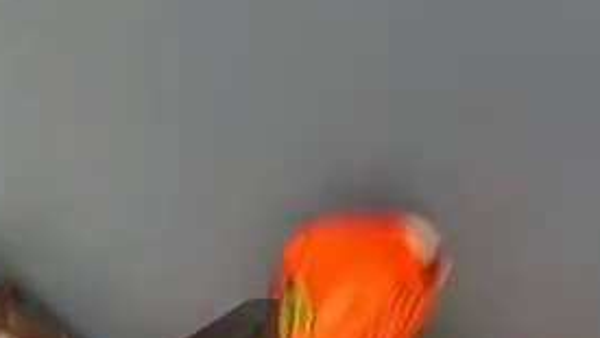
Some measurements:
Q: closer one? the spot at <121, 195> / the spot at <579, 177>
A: spot at <579, 177>
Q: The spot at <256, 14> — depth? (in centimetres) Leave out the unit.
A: 14.8
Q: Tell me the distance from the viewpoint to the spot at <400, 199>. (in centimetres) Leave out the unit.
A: 15.5
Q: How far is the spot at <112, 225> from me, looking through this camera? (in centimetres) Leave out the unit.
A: 17.5
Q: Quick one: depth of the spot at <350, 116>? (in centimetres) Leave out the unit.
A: 15.1
